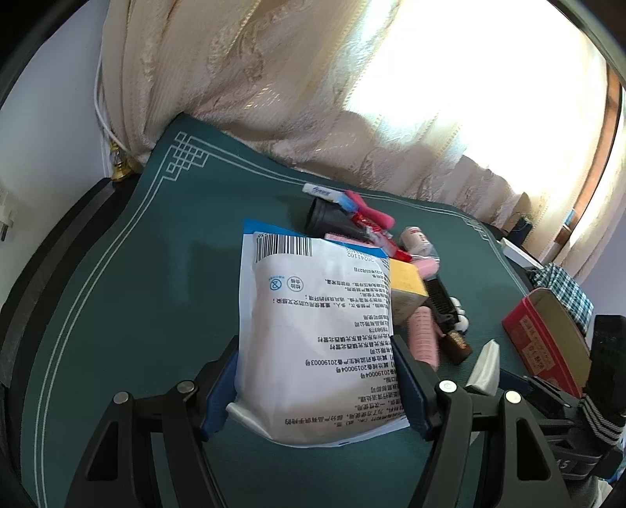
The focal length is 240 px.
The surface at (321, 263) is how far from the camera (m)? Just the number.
0.117
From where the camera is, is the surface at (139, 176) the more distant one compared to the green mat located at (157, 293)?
yes
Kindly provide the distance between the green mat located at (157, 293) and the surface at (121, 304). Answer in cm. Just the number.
4.3
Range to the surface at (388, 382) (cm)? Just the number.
9.3
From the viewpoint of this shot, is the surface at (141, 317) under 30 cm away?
yes
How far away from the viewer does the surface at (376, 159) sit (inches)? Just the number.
16.2
